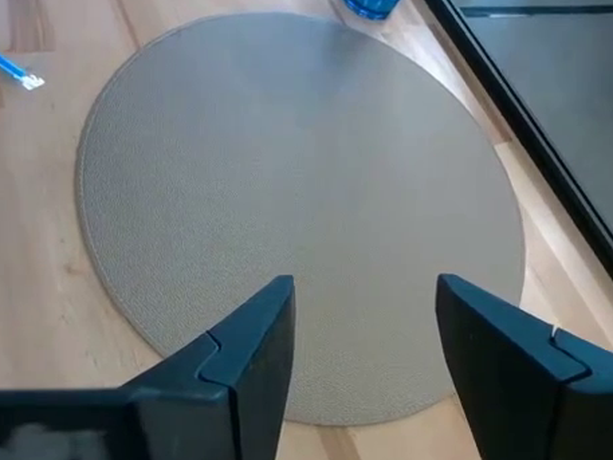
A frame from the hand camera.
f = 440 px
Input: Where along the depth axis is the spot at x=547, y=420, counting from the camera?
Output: 2.4 inches
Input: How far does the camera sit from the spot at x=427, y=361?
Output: 12.3 inches
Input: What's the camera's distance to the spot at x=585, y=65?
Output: 88.0 inches
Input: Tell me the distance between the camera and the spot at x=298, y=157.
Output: 14.2 inches
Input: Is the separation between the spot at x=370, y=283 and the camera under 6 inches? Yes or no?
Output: no
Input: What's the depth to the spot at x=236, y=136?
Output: 13.8 inches
